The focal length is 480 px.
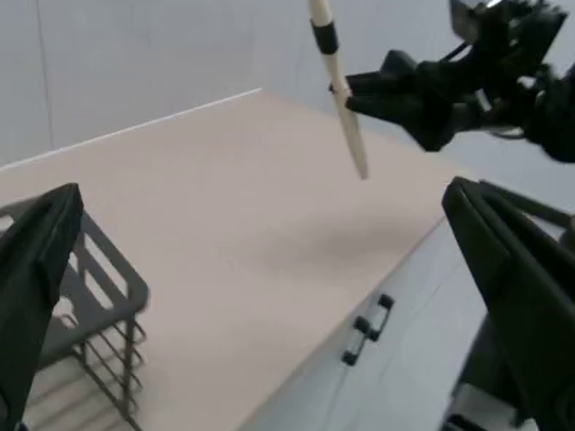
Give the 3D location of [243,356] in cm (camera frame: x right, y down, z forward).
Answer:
(-5.1, 16.0, 53.6)

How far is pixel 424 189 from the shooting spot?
985 mm

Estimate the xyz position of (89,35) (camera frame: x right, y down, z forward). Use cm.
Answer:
(-34.6, -31.6, 80.5)

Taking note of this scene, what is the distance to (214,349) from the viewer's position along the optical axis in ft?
1.752

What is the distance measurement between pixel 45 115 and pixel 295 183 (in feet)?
1.523

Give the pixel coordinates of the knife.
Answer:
(334, 76)

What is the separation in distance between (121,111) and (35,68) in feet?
0.696

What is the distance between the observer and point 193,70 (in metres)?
1.074

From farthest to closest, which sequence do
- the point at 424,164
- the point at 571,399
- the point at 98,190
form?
the point at 424,164 → the point at 98,190 → the point at 571,399

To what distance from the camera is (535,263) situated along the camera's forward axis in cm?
10.2

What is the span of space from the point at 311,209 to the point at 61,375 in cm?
49.4

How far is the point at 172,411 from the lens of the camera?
0.457 m

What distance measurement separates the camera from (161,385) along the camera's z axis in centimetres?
47.9

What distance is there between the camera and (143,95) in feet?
3.198

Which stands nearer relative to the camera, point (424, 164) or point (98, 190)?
point (98, 190)

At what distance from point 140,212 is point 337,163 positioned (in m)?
0.451

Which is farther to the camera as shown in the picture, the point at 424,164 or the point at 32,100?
the point at 424,164

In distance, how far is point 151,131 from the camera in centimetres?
97.1
